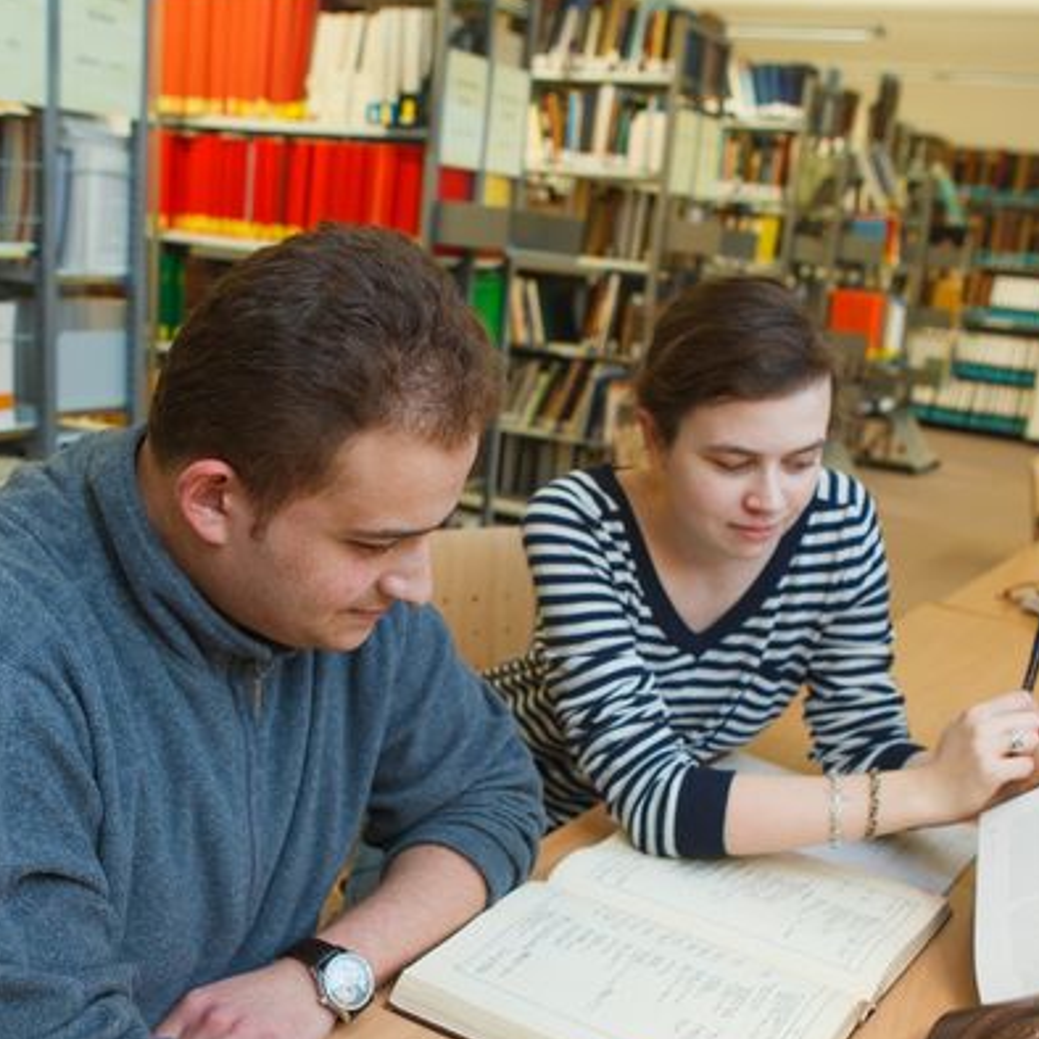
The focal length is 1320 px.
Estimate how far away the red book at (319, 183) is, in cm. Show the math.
Edge pixels: (321, 140), (321, 223)
Real size ≈ 24.3 cm
Apparent size = 223 - 140 = 83 px
Distance = focal length * real size / apparent size = 1320 * 24.3 / 83 = 386.5 cm
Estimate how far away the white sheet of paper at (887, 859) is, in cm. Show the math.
Edge pixels: (723, 768), (976, 850)
Real size ≈ 26.2 cm
Apparent size = sqrt((976 - 723)^2 + (850 - 768)^2) = 266 px
Distance = focal length * real size / apparent size = 1320 * 26.2 / 266 = 130.0 cm
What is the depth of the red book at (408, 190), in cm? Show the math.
Edge pixels: (410, 144), (406, 234)
Real size ≈ 25.9 cm
Apparent size = sqrt((410 - 406)^2 + (234 - 144)^2) = 90 px
Distance = focal length * real size / apparent size = 1320 * 25.9 / 90 = 379.9 cm
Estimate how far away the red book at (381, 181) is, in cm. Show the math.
Edge pixels: (383, 145), (383, 227)
Real size ≈ 23.5 cm
Apparent size = 227 - 145 = 82 px
Distance = focal length * real size / apparent size = 1320 * 23.5 / 82 = 378.3 cm
